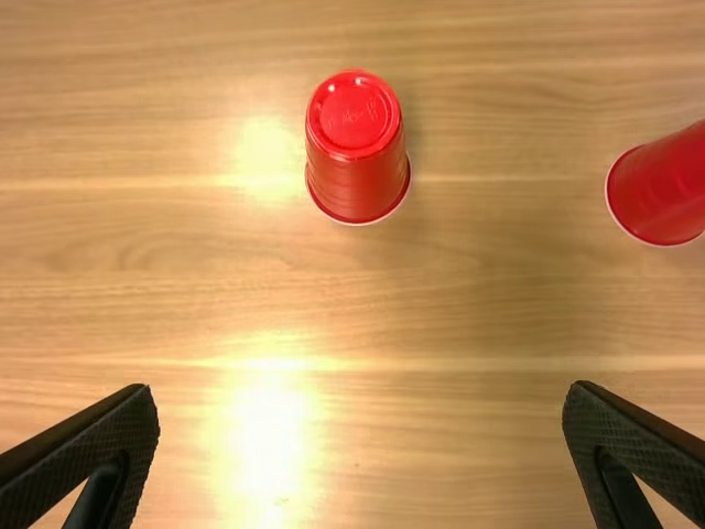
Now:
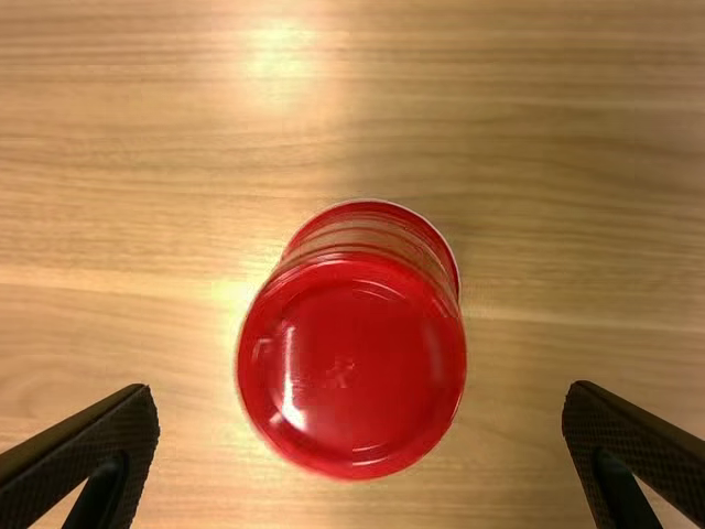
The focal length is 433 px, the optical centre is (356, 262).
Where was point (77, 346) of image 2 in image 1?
[180, 222]
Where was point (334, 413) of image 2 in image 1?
[345, 132]
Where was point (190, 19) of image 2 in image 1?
[253, 44]
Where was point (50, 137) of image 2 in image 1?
[173, 105]
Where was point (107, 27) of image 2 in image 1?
[209, 50]
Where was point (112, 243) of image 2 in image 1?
[206, 158]
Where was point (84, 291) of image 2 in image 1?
[187, 188]
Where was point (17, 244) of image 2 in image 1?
[148, 164]
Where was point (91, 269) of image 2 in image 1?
[192, 174]
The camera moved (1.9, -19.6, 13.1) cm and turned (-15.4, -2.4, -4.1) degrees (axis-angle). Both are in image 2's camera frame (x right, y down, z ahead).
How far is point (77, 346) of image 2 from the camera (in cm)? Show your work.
In image 1: (180, 222)
Lens distortion: small
Without the rotation = (180, 222) rotated by (15.4, 2.4, 4.1) degrees = (198, 87)
Shift in y = 87 - 346 = -259 px
Pixels from centre = 87 - 262 = -175 px
Depth = (focal length × move down - pixels from centre × move ahead) / shift = (433 × (-19.6) - (-175) × 13.1) / (-259) = (-8486.8 - (-2292.5)) / (-259) = -6194.3 / (-259) = 23.9 cm
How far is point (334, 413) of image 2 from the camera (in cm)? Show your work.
In image 1: (345, 132)
Lens distortion: small
Without the rotation = (345, 132) rotated by (15.4, 2.4, 4.1) degrees = (378, -10)
Shift in y = -10 - 413 = -423 px
Pixels from centre = -10 - 262 = -272 px
Depth = (focal length × move down - pixels from centre × move ahead) / shift = (433 × (-19.6) - (-272) × 13.1) / (-423) = (-8486.8 - (-3563.2)) / (-423) = -4923.6 / (-423) = 11.6 cm
